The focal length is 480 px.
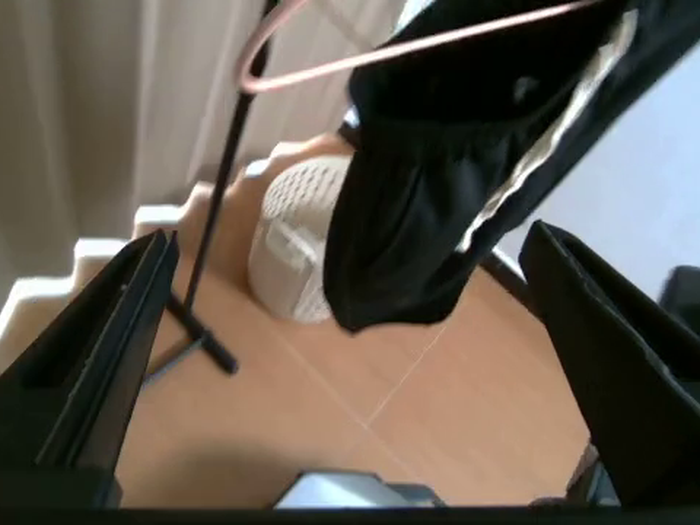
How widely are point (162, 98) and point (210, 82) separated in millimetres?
115

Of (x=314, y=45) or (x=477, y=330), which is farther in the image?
(x=477, y=330)

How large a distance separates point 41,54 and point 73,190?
0.39 metres

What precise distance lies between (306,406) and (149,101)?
0.83 meters

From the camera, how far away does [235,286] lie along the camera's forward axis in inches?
54.26

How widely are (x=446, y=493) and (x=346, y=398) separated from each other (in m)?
0.36

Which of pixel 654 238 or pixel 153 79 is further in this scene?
pixel 654 238

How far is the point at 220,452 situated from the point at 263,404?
16.0 centimetres

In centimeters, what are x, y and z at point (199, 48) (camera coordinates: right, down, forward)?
(-31.2, -44.3, 96.1)

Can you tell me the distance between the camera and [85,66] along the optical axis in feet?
2.59

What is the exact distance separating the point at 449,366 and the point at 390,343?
20.8 centimetres

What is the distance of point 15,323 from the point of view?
108.4 cm

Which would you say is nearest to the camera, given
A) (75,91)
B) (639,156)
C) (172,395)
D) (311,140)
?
(75,91)

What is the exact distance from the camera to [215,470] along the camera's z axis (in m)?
1.08

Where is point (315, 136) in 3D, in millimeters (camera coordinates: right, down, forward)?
(-134, -488, 1837)

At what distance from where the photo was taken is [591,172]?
149.3cm

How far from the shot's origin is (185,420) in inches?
43.81

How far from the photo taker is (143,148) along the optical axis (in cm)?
106.7

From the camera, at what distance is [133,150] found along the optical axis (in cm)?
101.0

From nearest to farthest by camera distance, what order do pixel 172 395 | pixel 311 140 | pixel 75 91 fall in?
pixel 75 91 < pixel 172 395 < pixel 311 140

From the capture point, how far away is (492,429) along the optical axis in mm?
1442

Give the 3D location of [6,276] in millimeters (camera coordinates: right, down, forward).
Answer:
(-783, 32, 1023)
